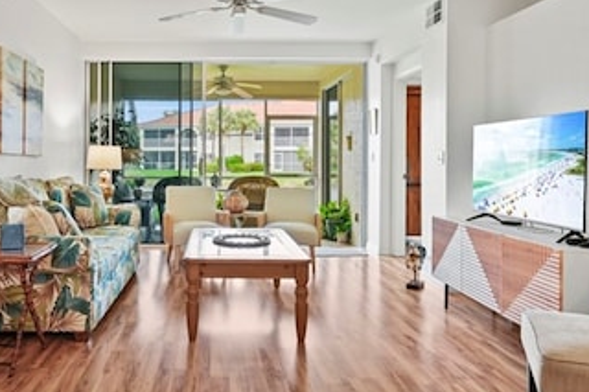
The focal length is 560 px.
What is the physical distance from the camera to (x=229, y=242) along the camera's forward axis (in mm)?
4133

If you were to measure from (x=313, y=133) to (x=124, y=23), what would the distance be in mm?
4240

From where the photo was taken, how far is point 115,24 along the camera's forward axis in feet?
19.9

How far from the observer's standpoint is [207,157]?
24.6ft

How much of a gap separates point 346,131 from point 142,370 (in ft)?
19.5

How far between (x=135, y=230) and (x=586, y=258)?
12.2ft

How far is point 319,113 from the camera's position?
9491 mm

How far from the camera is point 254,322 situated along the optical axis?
13.1ft

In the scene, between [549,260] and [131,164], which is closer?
[549,260]

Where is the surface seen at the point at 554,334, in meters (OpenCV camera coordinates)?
(1.00, 0.54, 2.41)

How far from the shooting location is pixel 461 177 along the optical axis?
17.3ft

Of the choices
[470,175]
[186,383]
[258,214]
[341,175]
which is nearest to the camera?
[186,383]

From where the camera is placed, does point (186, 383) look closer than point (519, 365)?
Yes

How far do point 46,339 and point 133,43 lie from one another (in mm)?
4624

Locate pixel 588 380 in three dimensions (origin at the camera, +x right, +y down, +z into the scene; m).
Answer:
(1.02, 0.65, 2.21)

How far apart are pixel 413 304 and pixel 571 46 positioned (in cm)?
219

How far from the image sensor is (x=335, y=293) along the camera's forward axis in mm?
5042

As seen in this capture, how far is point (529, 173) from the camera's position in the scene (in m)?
4.04

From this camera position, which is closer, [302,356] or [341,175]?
[302,356]

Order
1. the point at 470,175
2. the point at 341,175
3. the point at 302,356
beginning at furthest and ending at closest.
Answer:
the point at 341,175, the point at 470,175, the point at 302,356

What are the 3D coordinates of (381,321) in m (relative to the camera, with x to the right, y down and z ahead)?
(0.60, 0.90, 4.22)

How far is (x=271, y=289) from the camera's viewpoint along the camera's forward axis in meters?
5.08

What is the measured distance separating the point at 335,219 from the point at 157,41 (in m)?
3.54
